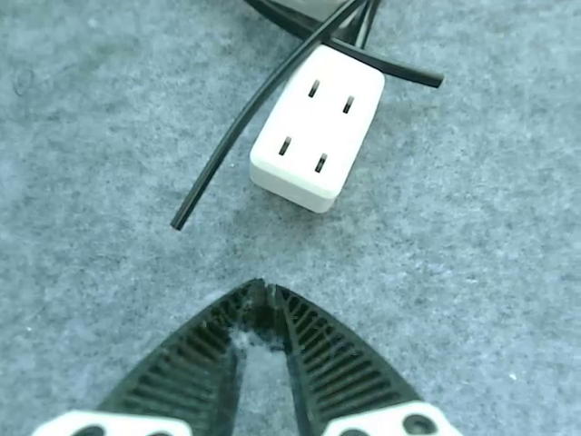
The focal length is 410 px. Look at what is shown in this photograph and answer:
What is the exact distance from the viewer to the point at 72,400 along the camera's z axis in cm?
13.5

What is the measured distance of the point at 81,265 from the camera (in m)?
0.143

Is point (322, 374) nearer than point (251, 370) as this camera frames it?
Yes

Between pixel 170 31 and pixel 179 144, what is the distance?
0.048 meters

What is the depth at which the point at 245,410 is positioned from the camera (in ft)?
0.438

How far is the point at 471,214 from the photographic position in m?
0.146

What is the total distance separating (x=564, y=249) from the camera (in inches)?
5.63

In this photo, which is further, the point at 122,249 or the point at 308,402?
the point at 122,249

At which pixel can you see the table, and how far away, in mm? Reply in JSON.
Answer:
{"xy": [472, 272], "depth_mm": 142}

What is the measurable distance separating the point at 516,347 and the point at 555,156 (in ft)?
0.229

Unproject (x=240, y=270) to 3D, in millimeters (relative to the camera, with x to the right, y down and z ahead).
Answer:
(-21, 18, 143)

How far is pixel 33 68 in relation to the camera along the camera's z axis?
158 mm

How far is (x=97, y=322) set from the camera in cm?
13.9

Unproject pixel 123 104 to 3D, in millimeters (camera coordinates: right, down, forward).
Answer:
(-67, -44, 155)

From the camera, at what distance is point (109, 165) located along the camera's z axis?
5.91 inches

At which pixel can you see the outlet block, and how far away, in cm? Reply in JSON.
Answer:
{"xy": [316, 135], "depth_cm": 12.9}

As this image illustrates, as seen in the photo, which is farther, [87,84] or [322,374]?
[87,84]

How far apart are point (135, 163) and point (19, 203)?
0.141 feet

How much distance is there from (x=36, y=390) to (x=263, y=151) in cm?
10.9
